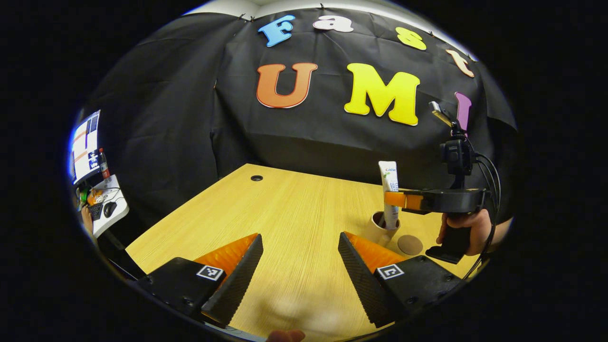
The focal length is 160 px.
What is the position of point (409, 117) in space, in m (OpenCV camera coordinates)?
(0.389, -0.237, 0.416)

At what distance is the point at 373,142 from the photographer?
48.3 cm

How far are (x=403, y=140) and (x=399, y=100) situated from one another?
170mm

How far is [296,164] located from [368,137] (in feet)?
0.957

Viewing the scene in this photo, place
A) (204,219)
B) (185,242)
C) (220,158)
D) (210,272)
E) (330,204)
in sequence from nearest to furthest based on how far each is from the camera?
(210,272)
(185,242)
(204,219)
(330,204)
(220,158)

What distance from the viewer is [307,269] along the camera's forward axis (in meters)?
0.215

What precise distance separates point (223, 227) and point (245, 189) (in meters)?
0.180

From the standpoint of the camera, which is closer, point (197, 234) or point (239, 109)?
point (197, 234)

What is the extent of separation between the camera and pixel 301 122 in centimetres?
51.2

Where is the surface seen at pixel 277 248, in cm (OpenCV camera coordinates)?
(-4.9, 16.0, 25.5)

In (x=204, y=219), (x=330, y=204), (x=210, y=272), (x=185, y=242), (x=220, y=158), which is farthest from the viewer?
(x=220, y=158)

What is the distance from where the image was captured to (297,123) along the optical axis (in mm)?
517

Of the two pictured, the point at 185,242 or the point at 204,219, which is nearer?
the point at 185,242

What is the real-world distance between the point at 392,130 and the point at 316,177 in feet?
1.137

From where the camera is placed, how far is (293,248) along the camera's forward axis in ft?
0.854

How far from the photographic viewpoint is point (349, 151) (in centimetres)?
51.8

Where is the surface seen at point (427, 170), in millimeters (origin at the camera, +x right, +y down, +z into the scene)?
(517, -21, 473)

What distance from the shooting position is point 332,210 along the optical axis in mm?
386

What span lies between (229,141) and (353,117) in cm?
52.3

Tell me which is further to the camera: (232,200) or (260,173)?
(260,173)

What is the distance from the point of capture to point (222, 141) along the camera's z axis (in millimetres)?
615

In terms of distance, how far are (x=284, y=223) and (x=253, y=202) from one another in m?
0.120

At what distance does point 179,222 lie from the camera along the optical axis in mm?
258
